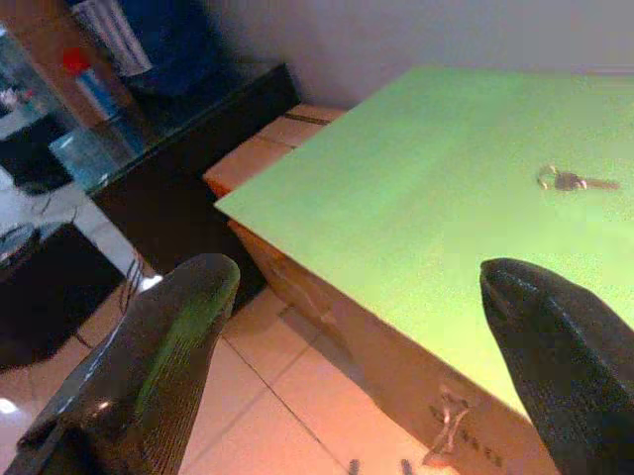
The surface at (486, 226) is at a depth of 15.0 inches.
The surface at (595, 81) is at a depth of 19.5 inches.
The surface at (306, 394) lies at roughly 34.5 inches from the camera.
From the viewpoint of this photo, the surface at (496, 121) is 19.7 inches away.
Of the surface at (595, 206) and the surface at (79, 75), the shallower in depth is the surface at (595, 206).
From the lens, the surface at (589, 196) is about 14.5 inches away.
